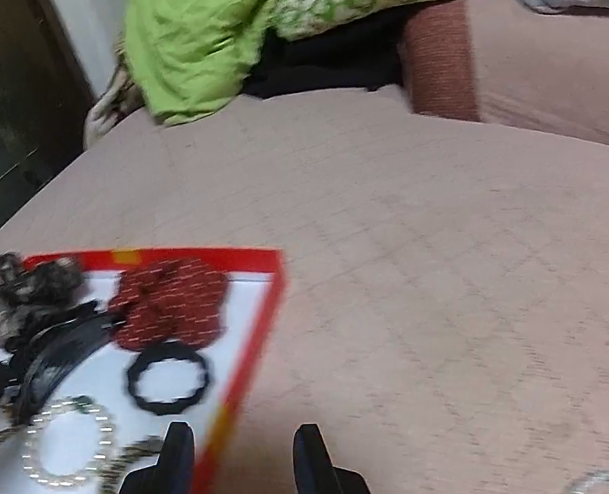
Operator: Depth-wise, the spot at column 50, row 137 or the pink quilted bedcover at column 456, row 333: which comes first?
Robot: pink quilted bedcover at column 456, row 333
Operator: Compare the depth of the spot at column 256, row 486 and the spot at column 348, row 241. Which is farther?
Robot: spot at column 348, row 241
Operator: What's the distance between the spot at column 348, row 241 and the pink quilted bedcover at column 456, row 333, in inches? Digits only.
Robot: 4.7
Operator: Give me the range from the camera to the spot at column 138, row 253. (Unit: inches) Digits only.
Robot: 12.6
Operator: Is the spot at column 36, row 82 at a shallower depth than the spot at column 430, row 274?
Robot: No.
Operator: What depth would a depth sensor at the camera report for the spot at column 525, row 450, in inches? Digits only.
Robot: 7.1
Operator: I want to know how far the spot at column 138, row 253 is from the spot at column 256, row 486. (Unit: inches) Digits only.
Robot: 8.3
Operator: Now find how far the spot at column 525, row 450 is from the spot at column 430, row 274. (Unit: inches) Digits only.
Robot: 5.6
